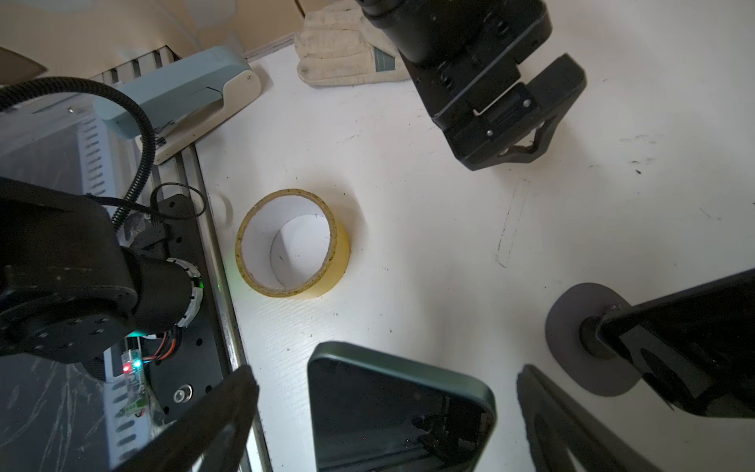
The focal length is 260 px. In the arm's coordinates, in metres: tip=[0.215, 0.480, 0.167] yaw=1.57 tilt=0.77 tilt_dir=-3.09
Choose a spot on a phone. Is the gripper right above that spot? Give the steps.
Phone: at (405, 415)
Where the gripper would land: (383, 380)
Gap right in the image ≈ 0.008 m
Gap up in the image ≈ -0.013 m
Image right, in the arm's axes = (cos(yaw), sin(yaw)) = (cos(1.57), sin(1.57)) = (0.001, 1.000)
Image up, in the arm's axes = (-sin(yaw), cos(yaw)) = (-1.000, 0.001)
Move = gap right · image right + gap up · image up = 0.008 · (0.001, 1.000) + (-0.013) · (-1.000, 0.001) = (0.013, 0.008) m
Target = tip + move = (0.215, 0.480) + (0.013, 0.008) = (0.228, 0.488) m
Distance to move = √(0.013² + 0.008²) = 0.015 m
Lined up (within 0.02 m)? 0.015 < 0.02, so yes
